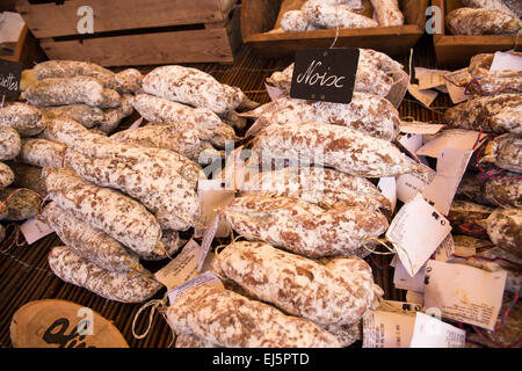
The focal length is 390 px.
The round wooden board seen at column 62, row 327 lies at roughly 42.4 cm from the camera.
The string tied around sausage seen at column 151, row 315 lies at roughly 40.1 cm from the camera.
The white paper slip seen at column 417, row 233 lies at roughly 41.1 cm from the camera.
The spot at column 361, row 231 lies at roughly 38.1 cm from the camera.
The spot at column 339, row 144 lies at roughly 41.7 cm from the camera.
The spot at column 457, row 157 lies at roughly 43.4 cm from the camera.
